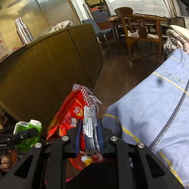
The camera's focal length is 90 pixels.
From the viewpoint of this photo, the carton at (29, 143) is 5.3 inches away.
When the spot at pixel (88, 27) and the light blue cover at (161, 116) are compared by camera distance, the farther is the spot at pixel (88, 27).
From the viewpoint of this photo, the spot at pixel (138, 63) is 44.7 inches away.
Of the red snack wrapper at (72, 110) and the red basket at (77, 163), the one farther from the camera is the red basket.
Comparing the spot at pixel (27, 87) and the wooden chair at (140, 33), the more distant object is the wooden chair at (140, 33).
The camera's distance to the brown wooden cabinet at (38, 69) comes out to 13.9 inches.
Measured point to point, the wooden chair at (140, 33) and the light blue cover at (161, 116) are 38.3 inches apart.
